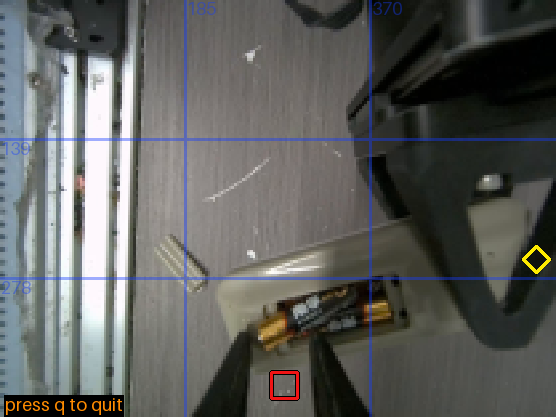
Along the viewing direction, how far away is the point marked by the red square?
26.8 centimetres
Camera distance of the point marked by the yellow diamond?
7.7 centimetres
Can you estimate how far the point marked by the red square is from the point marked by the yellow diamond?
27.2 centimetres
